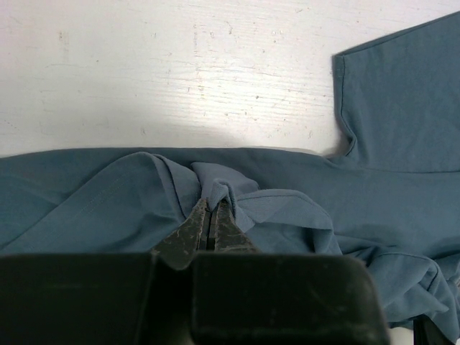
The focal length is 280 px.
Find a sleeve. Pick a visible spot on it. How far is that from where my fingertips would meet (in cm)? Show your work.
Where the fingertips would meet: at (214, 207), depth ≈ 14.9 cm
Sleeve: at (397, 82), depth ≈ 29.9 cm
Ahead = object depth - fingertip depth = 29.9 - 14.9 = 15.0 cm
Right of the fingertips ≈ 19.0 cm
Down from the fingertips ≈ -11.6 cm
Distance = √(ahead² + right² + down²) = √(15.0² + 19.0² + (-11.6)²) = 26.8 cm
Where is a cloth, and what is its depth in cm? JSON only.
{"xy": [379, 204], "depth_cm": 32.9}
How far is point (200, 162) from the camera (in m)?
0.272
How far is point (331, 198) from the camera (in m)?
0.314
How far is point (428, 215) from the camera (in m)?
0.348
